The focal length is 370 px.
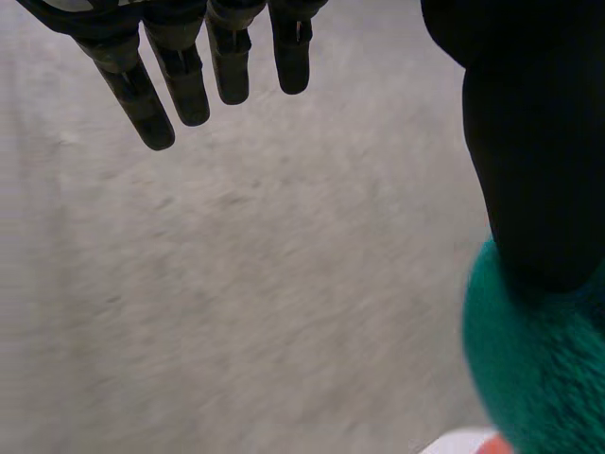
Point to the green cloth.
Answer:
(538, 379)

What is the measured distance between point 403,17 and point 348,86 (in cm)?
58.3

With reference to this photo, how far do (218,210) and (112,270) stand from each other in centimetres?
20.9

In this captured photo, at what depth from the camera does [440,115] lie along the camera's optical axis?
1.265 meters

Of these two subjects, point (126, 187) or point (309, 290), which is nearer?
point (126, 187)

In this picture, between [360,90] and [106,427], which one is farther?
[360,90]

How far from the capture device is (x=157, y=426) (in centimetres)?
51.0

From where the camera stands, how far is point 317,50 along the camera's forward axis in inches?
40.45

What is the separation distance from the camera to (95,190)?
580 millimetres

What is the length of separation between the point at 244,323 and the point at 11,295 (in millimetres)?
326

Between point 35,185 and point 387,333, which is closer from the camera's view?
point 35,185

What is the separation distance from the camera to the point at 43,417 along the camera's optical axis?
0.451 m

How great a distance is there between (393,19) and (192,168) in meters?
1.071

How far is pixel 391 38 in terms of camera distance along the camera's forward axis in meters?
1.280

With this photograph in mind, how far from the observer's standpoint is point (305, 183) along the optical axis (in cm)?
82.4

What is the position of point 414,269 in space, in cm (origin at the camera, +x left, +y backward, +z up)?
(-27.2, -90.9, -9.5)

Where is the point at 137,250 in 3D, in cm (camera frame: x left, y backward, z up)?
(26.1, -58.1, -3.1)

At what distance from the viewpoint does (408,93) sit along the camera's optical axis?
47.47 inches
